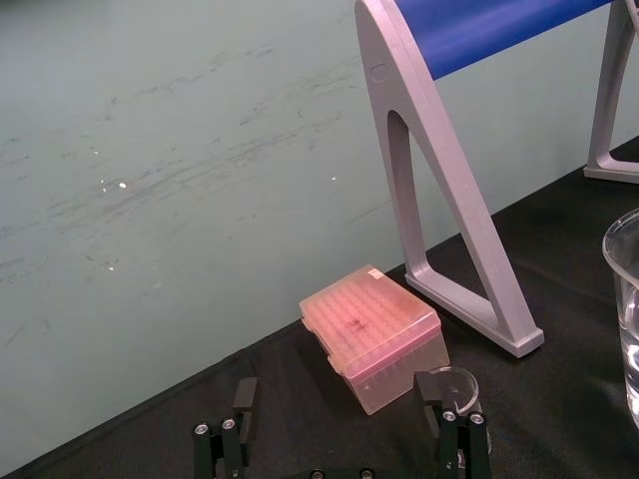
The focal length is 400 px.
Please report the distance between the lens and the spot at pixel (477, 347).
about 11.5in
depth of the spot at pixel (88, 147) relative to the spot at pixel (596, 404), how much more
about 14.4in
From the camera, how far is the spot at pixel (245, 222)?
about 26.7in
